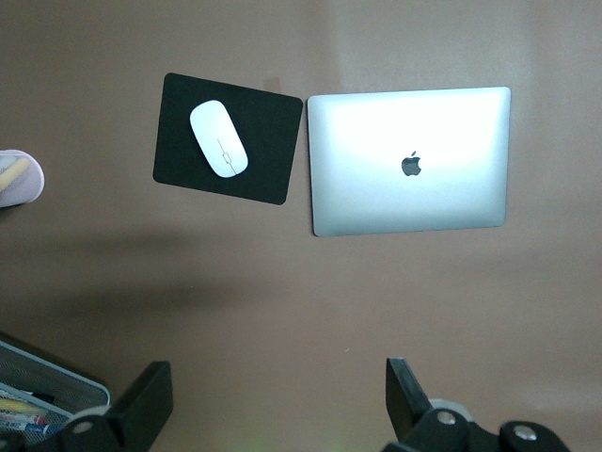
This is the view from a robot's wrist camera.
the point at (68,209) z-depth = 562 millimetres
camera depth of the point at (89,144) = 545 millimetres
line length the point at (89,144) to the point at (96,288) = 228 millimetres
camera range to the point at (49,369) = 569 millimetres
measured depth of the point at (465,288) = 599 millimetres
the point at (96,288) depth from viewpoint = 586 millimetres
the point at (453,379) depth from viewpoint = 629 millimetres
